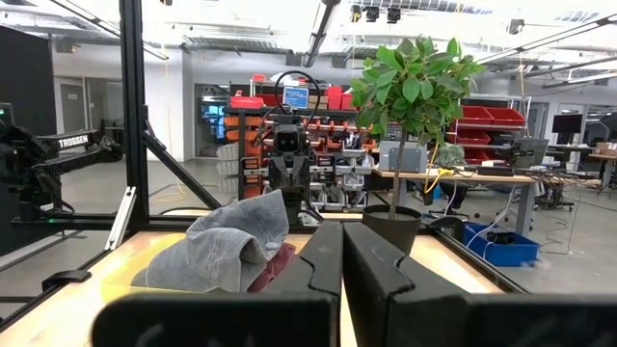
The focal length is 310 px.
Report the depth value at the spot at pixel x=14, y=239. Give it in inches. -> Approximately 99.5 inches.
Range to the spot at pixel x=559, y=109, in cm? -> 502.9 centimetres or so.
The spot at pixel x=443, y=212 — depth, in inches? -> Depth: 128.2 inches.
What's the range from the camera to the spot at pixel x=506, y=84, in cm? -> I'd say 504.7 centimetres.
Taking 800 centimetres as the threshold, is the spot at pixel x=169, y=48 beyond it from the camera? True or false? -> false
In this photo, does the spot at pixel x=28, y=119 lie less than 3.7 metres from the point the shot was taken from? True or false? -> true
